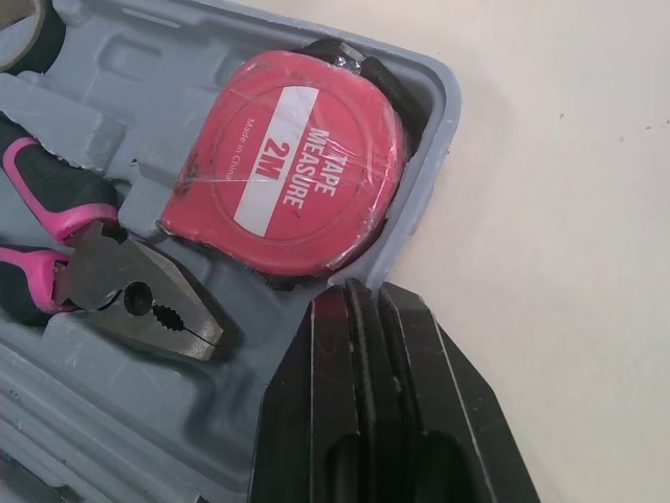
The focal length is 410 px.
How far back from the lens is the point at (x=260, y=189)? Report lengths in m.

0.096

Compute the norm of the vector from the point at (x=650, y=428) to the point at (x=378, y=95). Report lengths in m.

0.097

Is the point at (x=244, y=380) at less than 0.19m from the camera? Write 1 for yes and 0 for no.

1

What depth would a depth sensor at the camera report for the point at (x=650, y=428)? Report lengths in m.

0.091

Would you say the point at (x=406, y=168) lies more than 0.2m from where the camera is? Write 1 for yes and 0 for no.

0

